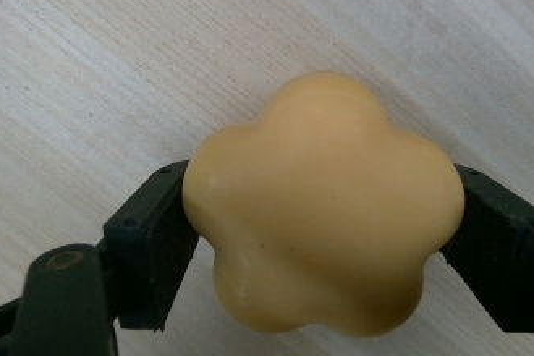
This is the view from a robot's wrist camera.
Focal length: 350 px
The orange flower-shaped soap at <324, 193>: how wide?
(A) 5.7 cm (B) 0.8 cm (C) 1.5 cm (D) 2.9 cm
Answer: A
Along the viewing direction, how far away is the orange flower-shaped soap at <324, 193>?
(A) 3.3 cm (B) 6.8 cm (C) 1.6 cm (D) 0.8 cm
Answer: B
